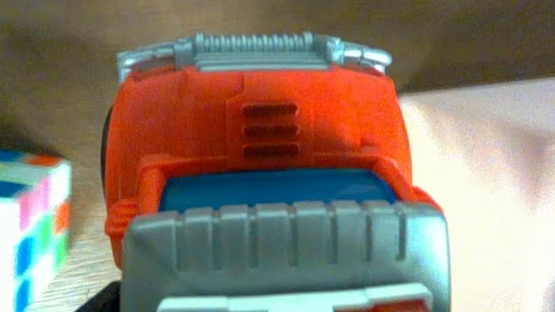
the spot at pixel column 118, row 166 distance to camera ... 3.0 inches
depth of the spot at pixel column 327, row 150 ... 3.0 inches
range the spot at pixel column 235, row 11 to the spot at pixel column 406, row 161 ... 5.2 inches
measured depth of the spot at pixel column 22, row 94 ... 7.0 inches
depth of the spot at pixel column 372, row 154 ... 3.1 inches
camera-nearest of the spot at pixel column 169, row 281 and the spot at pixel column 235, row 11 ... the spot at pixel column 169, row 281
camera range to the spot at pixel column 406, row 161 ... 3.2 inches
